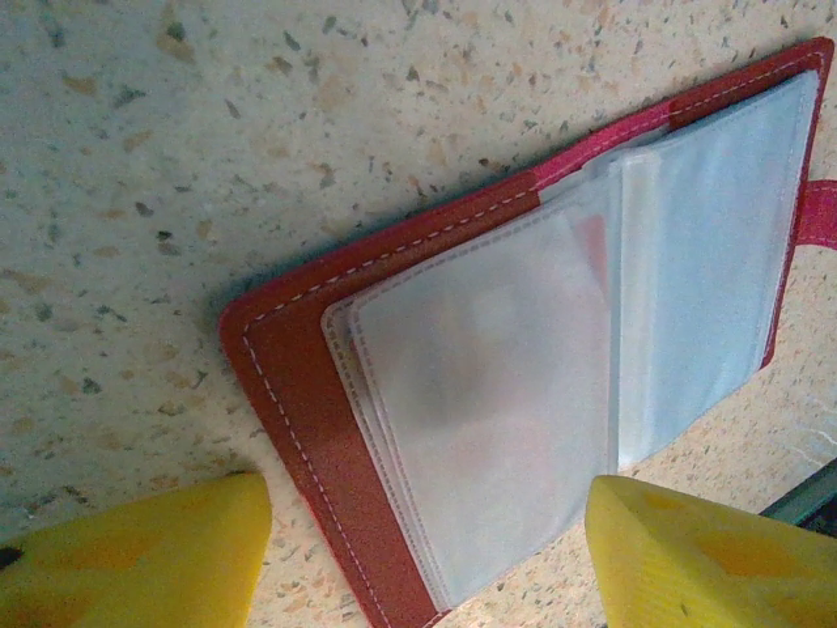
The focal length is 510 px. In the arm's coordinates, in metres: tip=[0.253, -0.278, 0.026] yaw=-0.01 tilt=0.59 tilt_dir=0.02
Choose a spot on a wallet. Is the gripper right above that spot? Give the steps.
Wallet: at (510, 346)
Going straight down, the gripper lands at: (404, 476)
Offset right in the picture: about 0.023 m
Offset up in the picture: about 0.023 m
Picture right, in the arm's axes = (cos(yaw), sin(yaw)) = (cos(-0.01), sin(-0.01)) = (1.000, -0.010)
Picture up, in the arm's axes = (-sin(yaw), cos(yaw)) = (0.010, 1.000)
Move = offset right * picture right + offset up * picture up = 0.023 * (1.000, -0.010) + 0.023 * (0.010, 1.000) = (0.023, 0.023) m
Target = tip + move = (0.253, -0.278) + (0.023, 0.023) = (0.276, -0.255) m
Length of the move = sqrt(0.023^2 + 0.023^2) = 0.033 m
Lined up (within 0.02 m)? 0.033 >= 0.02, so no
